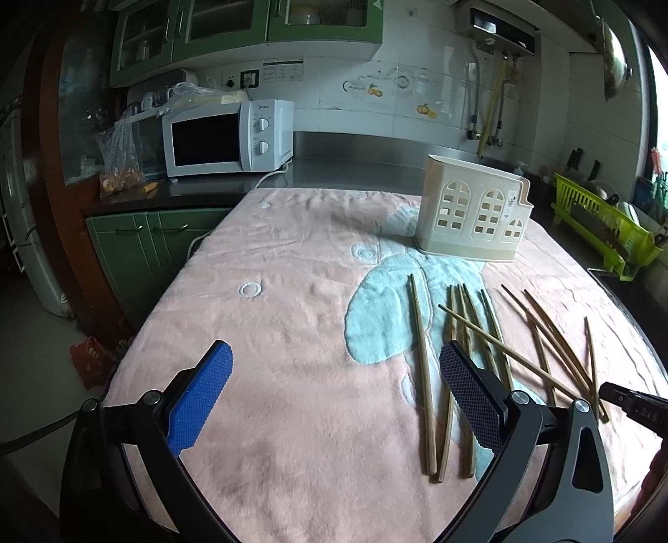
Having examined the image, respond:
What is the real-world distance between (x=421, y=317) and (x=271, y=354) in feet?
0.530

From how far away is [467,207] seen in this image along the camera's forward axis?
0.332m

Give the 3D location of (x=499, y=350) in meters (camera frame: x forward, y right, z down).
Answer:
(0.224, 0.172, 0.085)

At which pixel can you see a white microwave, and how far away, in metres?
[225,138], 0.697 metres

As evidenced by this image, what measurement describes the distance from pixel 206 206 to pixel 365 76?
838 mm

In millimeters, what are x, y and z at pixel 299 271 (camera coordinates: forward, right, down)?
(322, -46, 1)

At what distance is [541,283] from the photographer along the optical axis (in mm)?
328

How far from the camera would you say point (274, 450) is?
5.70 inches

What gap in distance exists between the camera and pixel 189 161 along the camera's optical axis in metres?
0.739

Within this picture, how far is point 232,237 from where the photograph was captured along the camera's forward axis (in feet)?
1.262

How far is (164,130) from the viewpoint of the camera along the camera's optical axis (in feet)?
2.155

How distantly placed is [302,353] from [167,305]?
0.564 feet

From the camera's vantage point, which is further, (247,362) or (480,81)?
(480,81)

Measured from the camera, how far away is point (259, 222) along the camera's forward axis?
43.9 centimetres

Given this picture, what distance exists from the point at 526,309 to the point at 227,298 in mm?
372

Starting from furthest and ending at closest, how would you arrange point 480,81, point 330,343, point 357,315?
1. point 480,81
2. point 357,315
3. point 330,343

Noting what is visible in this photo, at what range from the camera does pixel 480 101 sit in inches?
34.38

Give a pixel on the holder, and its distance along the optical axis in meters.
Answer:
[471, 213], 0.336 meters

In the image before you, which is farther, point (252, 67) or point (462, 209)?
point (252, 67)
